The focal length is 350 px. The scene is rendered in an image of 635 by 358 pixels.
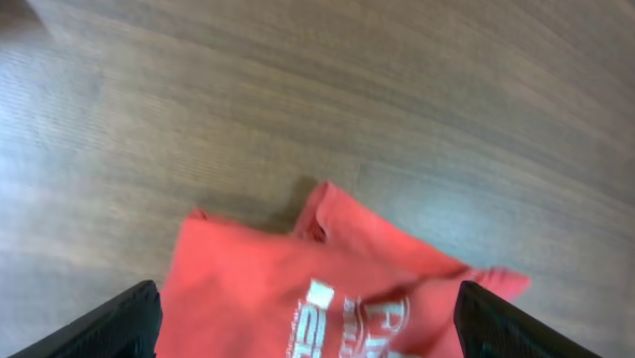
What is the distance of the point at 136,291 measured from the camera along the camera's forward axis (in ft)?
0.274

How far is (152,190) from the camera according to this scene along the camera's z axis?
18.9 centimetres

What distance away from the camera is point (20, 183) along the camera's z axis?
165mm

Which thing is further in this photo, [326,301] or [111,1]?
[326,301]

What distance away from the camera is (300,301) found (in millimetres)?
215

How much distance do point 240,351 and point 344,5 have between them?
235 mm

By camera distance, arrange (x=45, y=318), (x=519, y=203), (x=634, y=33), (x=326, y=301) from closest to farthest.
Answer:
(x=45, y=318) → (x=326, y=301) → (x=519, y=203) → (x=634, y=33)

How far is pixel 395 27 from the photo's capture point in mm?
264

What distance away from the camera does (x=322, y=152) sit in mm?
234

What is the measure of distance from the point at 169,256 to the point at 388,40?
21.1 centimetres

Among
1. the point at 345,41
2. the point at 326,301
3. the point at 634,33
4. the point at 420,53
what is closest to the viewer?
the point at 326,301

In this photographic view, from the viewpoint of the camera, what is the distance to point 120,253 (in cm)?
18.2

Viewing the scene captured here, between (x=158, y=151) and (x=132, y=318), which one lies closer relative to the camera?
(x=132, y=318)

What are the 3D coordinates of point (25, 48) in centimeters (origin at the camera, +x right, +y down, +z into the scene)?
(-14.4, -6.4, 16.7)

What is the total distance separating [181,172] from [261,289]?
8.3 centimetres

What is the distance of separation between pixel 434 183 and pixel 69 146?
0.792 feet

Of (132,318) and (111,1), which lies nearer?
(132,318)

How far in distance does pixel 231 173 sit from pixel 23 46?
0.120 meters

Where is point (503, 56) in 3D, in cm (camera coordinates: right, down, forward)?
(16.8, -11.1, 31.4)

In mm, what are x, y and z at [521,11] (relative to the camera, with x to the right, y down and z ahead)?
(193, -158, 328)

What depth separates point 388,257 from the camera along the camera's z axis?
24.9 centimetres

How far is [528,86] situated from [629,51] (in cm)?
19.3

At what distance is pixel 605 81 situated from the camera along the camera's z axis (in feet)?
1.261
